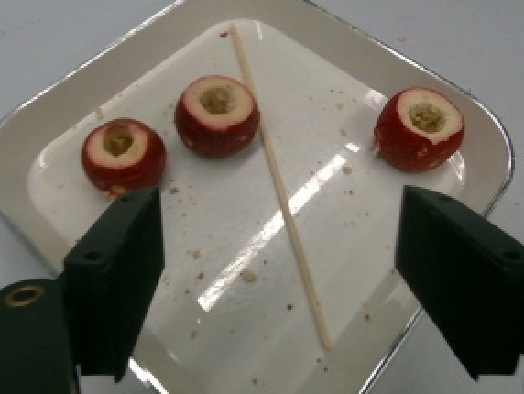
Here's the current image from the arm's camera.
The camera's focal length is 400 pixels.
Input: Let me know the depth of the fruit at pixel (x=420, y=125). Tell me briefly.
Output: It's roughly 147 millimetres from the lens.
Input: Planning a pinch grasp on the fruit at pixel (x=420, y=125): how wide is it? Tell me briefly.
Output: About 31 millimetres across.
